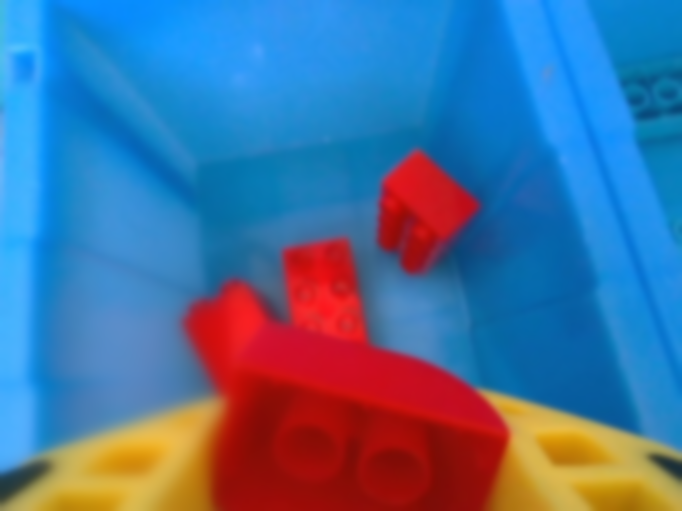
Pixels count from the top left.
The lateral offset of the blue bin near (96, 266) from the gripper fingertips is 76mm to the left.
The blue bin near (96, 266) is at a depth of 126mm.
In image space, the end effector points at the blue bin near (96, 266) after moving up.
